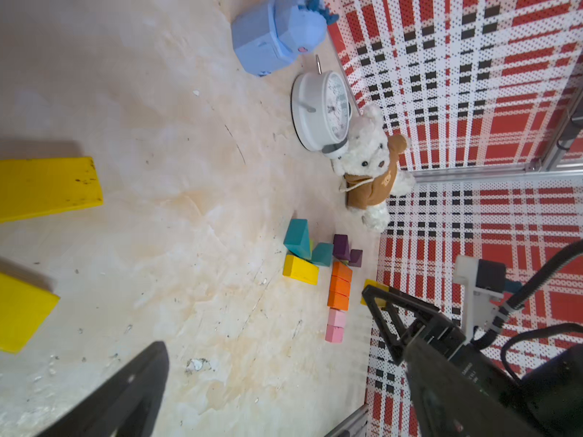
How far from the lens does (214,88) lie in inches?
9.90

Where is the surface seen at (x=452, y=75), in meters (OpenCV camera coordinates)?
(0.371, -0.311, 0.576)

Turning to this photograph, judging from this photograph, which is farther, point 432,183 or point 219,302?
point 432,183

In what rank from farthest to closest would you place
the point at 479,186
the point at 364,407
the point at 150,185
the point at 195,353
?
1. the point at 479,186
2. the point at 364,407
3. the point at 195,353
4. the point at 150,185

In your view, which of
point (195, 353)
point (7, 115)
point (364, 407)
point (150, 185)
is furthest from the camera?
point (364, 407)

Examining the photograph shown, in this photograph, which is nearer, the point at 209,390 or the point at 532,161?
the point at 209,390

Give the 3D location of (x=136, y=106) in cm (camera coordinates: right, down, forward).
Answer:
(-12.1, -8.2, 18.9)

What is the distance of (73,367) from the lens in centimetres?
16.0

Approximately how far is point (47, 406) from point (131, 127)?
180mm

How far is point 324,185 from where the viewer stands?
19.11 inches

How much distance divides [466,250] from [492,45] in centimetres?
53.4

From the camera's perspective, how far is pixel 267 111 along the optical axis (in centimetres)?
32.7

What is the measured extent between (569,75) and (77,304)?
0.853 m

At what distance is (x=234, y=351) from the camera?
28.4 cm

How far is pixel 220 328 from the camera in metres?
0.266

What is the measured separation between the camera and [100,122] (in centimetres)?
16.9

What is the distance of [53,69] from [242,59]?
17.9 cm

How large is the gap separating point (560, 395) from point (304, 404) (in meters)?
0.344

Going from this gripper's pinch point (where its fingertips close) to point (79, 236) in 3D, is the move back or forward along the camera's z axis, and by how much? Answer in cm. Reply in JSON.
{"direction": "forward", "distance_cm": 6.6}

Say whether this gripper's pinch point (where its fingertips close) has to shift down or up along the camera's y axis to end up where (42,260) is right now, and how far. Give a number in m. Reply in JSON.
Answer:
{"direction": "up", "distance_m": 0.026}

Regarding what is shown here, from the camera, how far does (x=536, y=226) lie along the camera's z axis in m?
0.729

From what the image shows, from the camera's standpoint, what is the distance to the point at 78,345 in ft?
0.530

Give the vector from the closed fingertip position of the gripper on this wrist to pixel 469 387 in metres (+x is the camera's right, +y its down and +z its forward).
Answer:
(0.052, -0.005, -0.025)

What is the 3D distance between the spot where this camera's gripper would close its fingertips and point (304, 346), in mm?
366

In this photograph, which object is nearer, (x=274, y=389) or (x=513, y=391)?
(x=513, y=391)

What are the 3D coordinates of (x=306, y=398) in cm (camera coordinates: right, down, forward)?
(2.5, 29.7, 43.7)

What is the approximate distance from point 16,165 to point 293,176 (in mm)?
301
